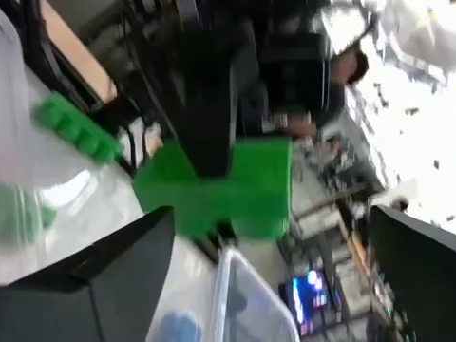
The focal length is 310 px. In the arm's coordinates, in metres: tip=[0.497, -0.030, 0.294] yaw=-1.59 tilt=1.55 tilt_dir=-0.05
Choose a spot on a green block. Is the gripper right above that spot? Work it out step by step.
Green block: pixel (245, 199)
Spot straight below the gripper: left of the picture
Error right in the picture ≈ -0.005 m, after correcting for the viewing angle (in raw pixels, the point is right of the landing spot)
Error up in the picture ≈ 0.014 m
Picture right, in the arm's axes = (cos(yaw), sin(yaw)) = (cos(-1.59), sin(-1.59)) = (-0.019, -1.000)
Picture up, in the arm's axes = (-sin(yaw), cos(yaw)) = (1.000, -0.019)
Move = error right × picture right + error up × picture up = -0.005 × (-0.019, -1.000) + 0.014 × (1.000, -0.019) = (0.014, 0.005) m
Target = tip + move = (0.497, -0.030) + (0.014, 0.005) = (0.511, -0.025) m
Distance to move = √(0.014² + 0.005²) = 0.015 m
Lined up (within 0.02 m)? 0.015 < 0.02, so yes
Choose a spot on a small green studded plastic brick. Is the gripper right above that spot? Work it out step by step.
Small green studded plastic brick: pixel (60, 117)
Spot straight below the gripper: left of the picture
Error right in the picture ≈ -0.109 m, after correcting for the viewing angle (in raw pixels, the point is right of the landing spot)
Error up in the picture ≈ 0.334 m
Picture right, in the arm's axes = (cos(yaw), sin(yaw)) = (cos(-1.59), sin(-1.59)) = (-0.019, -1.000)
Picture up, in the arm's axes = (-sin(yaw), cos(yaw)) = (1.000, -0.019)
Move = error right × picture right + error up × picture up = -0.109 × (-0.019, -1.000) + 0.334 × (1.000, -0.019) = (0.336, 0.103) m
Target = tip + move = (0.497, -0.030) + (0.336, 0.103) = (0.833, 0.073) m
Distance to move = √(0.336² + 0.103²) = 0.351 m
Lined up (within 0.02 m)? 0.351 ≥ 0.02, so no
